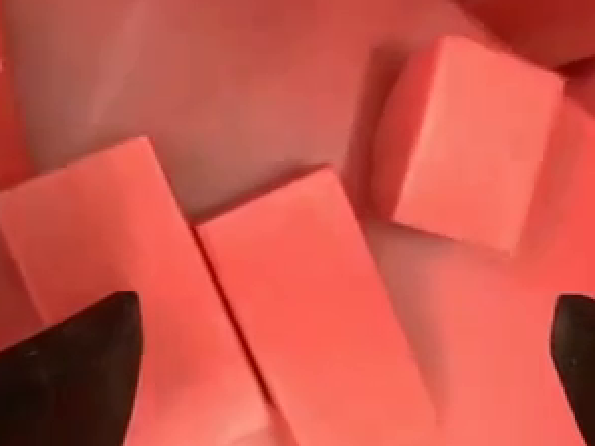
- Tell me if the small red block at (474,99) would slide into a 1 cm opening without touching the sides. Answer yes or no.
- no
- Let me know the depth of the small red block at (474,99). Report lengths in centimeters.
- 13.5 cm
